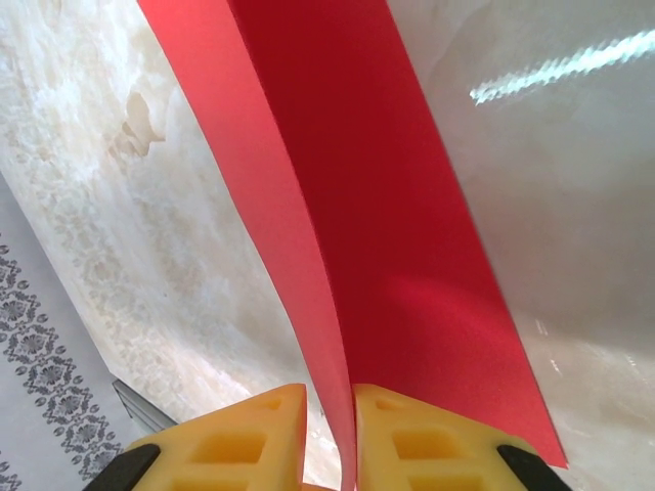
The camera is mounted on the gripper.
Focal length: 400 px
Checking: how far is the surface at (282, 322) from my camera right now? Report lengths in centimetres.
Answer: 18.1
Determine whether the surface at (384, 136) or the surface at (313, 364) is closer to the camera.
Answer: surface at (384, 136)
Along the camera's depth axis, how much farther is the curled red paper seen at (409, 205) than the surface at (560, 128)? Report lengths in centimetres.
Answer: 3.1
Hey, which is nearer the camera, the surface at (632, 185) or the surface at (387, 171)?
Answer: surface at (632, 185)
i need the depth for the surface at (232, 15)
Report lengths in centimetres.
Answer: 12.1
Next, the distance between the surface at (384, 136) and the surface at (560, 128). Report lengths in centimetres.
Answer: 4.1
Can you estimate how far the curled red paper seen at (409, 205) is from the surface at (232, 15)? Report lengths in centimetres.
Answer: 7.9
